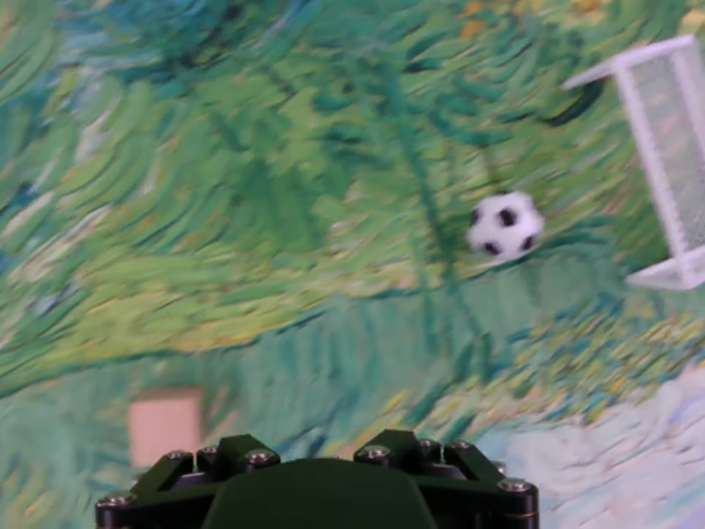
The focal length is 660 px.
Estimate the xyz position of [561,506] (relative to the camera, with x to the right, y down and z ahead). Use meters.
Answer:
(0.116, 0.134, 0.373)

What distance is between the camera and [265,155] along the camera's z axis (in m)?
0.349

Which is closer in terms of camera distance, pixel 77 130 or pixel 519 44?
pixel 77 130

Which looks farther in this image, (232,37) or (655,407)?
(655,407)

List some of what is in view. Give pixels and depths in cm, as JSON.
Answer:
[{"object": "black-and-white mini ball", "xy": [505, 228], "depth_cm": 33.0}]

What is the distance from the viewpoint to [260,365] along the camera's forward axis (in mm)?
353

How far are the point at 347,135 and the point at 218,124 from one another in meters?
0.068

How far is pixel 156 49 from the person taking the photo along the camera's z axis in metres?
0.342

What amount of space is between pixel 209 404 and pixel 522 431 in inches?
6.75

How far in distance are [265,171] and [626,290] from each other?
8.16 inches

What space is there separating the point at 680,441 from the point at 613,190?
0.145 metres

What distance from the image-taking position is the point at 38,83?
0.336 metres

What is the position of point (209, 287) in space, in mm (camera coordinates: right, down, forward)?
(-76, 12, 349)

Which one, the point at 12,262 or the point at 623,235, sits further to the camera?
the point at 623,235

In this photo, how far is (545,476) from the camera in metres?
0.371

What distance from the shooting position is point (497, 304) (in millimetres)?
365

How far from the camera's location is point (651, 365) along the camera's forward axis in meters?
0.375

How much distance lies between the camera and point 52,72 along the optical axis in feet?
1.104
